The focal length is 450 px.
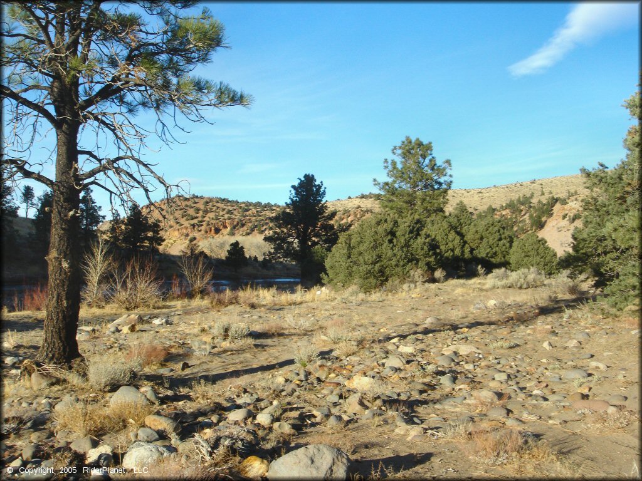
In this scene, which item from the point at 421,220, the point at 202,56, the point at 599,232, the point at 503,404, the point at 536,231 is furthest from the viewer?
the point at 536,231

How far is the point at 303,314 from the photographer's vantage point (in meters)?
12.8

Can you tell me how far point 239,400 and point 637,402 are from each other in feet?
15.6

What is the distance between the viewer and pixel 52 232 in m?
6.25

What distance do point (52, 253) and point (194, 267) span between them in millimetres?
13587

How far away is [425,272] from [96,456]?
1771cm

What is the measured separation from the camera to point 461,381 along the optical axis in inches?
259

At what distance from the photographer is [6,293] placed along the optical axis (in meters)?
24.8

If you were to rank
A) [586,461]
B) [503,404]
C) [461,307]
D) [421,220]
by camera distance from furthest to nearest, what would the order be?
[421,220], [461,307], [503,404], [586,461]

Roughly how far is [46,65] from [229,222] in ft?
188

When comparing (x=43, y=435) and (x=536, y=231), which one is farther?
(x=536, y=231)

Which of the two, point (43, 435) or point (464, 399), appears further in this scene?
point (464, 399)

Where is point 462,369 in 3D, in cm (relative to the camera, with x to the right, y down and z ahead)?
(223, 205, 704)

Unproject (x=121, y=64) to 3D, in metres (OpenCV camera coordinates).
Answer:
(-2.82, -2.48, 6.29)

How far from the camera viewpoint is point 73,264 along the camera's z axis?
20.6 feet

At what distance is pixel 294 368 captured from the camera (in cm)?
728

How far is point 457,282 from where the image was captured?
19750mm

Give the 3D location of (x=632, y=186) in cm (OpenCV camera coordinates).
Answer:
(589, -102, 841)

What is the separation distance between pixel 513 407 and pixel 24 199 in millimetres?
7488

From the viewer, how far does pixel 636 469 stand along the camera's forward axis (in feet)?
11.6

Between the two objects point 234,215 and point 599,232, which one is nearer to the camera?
point 599,232

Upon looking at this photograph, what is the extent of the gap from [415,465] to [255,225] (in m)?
57.0

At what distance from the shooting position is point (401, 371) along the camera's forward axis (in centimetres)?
695
